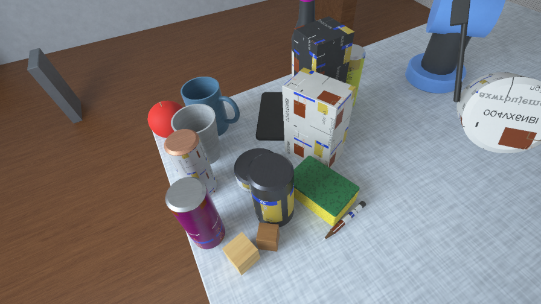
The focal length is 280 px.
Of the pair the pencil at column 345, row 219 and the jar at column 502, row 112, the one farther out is the pencil.
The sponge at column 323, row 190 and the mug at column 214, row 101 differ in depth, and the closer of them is the sponge.
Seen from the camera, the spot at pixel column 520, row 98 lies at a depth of 27.2 cm.
